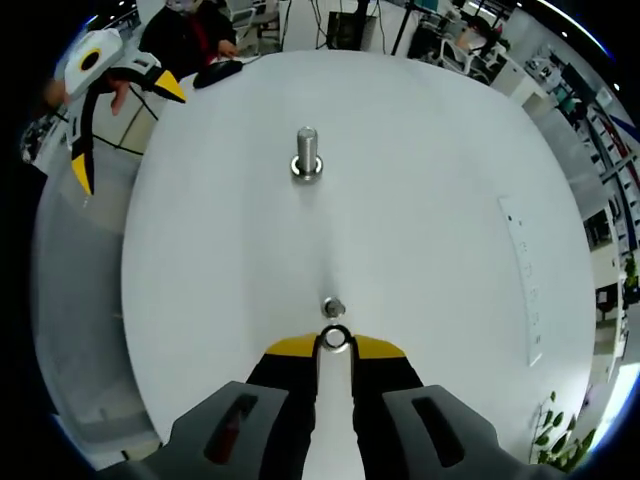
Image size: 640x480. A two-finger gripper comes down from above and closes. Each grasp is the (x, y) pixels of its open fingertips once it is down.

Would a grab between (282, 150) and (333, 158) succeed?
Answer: Yes

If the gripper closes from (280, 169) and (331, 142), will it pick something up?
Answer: Yes

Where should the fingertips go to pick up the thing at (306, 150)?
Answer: [[287, 154], [327, 155]]

